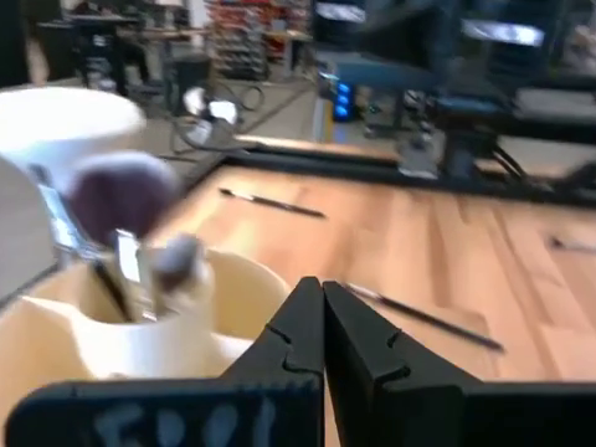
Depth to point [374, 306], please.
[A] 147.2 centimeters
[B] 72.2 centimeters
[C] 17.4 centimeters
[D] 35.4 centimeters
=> D
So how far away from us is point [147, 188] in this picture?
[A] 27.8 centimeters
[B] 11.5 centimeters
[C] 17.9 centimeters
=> C
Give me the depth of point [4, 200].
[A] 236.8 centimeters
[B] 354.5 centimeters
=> A
